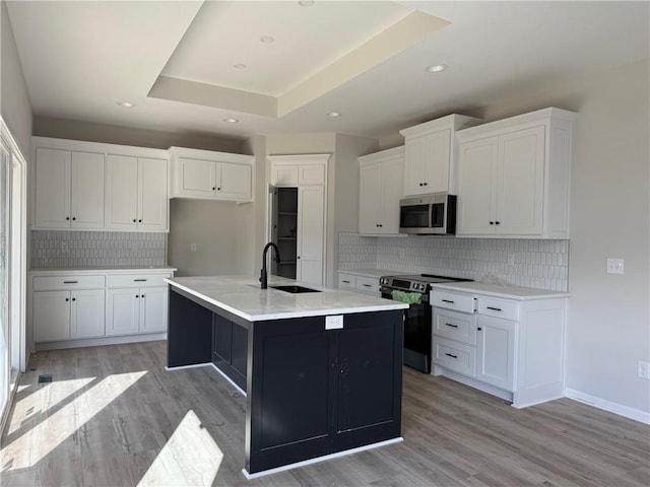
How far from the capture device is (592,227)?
3695mm

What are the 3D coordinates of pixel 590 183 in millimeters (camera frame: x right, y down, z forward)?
(2131, -485, 3721)

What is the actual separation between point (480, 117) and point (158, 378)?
3942mm

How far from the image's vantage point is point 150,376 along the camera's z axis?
4.14m

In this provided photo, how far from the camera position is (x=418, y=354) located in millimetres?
4496

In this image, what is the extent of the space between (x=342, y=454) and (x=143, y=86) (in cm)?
355

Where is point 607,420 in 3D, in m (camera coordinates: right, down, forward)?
(2.05, 1.29, 3.37)

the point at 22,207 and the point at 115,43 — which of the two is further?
the point at 22,207

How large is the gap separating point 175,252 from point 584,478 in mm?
5114

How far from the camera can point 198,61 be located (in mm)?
4141

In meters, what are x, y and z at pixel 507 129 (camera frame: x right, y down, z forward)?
(1.56, -0.98, 3.98)

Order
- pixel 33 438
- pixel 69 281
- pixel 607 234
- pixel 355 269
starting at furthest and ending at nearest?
pixel 355 269 > pixel 69 281 > pixel 607 234 > pixel 33 438

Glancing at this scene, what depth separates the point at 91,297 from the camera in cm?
512

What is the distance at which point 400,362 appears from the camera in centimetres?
296

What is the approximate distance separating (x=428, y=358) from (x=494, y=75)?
2.57 m

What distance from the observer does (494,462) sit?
270 cm

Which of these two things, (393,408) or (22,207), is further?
(22,207)

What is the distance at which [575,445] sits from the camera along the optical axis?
294 centimetres

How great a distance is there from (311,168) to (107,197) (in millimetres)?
2447

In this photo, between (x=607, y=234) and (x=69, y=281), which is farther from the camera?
(x=69, y=281)

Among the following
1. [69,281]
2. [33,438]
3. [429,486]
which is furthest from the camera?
[69,281]

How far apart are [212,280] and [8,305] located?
1.59 meters

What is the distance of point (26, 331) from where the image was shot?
4770 mm
